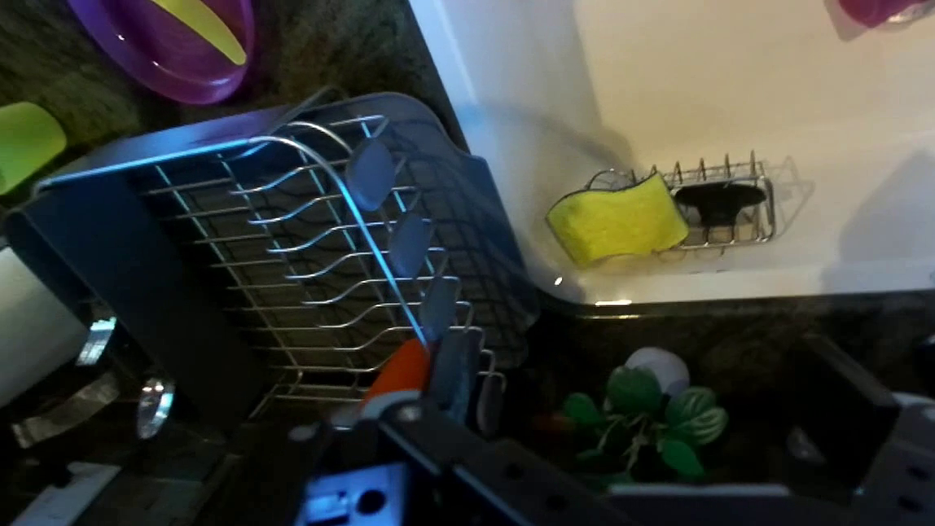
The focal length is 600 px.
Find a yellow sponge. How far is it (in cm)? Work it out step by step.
Position in the image: (607, 222)
Edges: (556, 236), (677, 207)
Size in the image = √((677 − 556)² + (236 − 207)²) = 124 px
True size ≈ 12.1 cm
Depth = focal length × true size / size in the image = 600 × 12.1 / 124 = 58.5 cm
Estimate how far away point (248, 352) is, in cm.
70.9
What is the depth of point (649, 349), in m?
0.578
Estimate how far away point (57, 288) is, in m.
0.560
